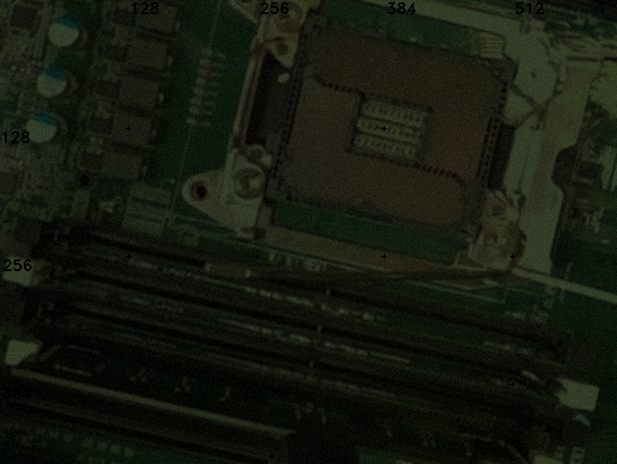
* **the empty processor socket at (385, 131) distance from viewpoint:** 203 millimetres
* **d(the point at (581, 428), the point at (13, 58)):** 183 millimetres
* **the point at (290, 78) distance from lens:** 199 millimetres
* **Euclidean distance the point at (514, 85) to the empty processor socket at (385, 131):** 38 millimetres
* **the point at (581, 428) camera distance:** 197 millimetres
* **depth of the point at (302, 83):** 199 millimetres
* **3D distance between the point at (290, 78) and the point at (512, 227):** 74 millimetres
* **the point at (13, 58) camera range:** 195 millimetres
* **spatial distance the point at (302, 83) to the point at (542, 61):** 67 millimetres
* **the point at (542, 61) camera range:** 202 millimetres
